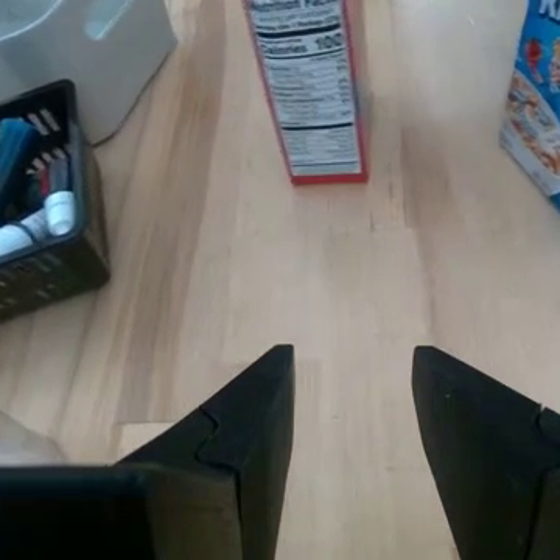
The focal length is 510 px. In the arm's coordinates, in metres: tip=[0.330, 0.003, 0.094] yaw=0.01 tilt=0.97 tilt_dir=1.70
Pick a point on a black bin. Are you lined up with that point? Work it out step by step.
Black bin: at (42, 280)
Where the gripper would land if it went straight down: (382, 484)
Error right in the image ≈ -0.149 m
Error up in the image ≈ 0.088 m
Image right, in the arm's axes = (cos(yaw), sin(yaw)) = (cos(0.01), sin(0.01)) = (1.000, 0.010)
Image up, in the arm's axes = (-sin(yaw), cos(yaw)) = (-0.010, 1.000)
Move = error right * image right + error up * image up = -0.149 * (1.000, 0.010) + 0.088 * (-0.010, 1.000) = (-0.150, 0.087) m
Target = tip + move = (0.330, 0.003) + (-0.150, 0.087) = (0.180, 0.090) m
Distance to move = sqrt((-0.150)^2 + 0.087^2) = 0.173 m
Lined up (within 0.02 m)? 0.173 >= 0.02, so no
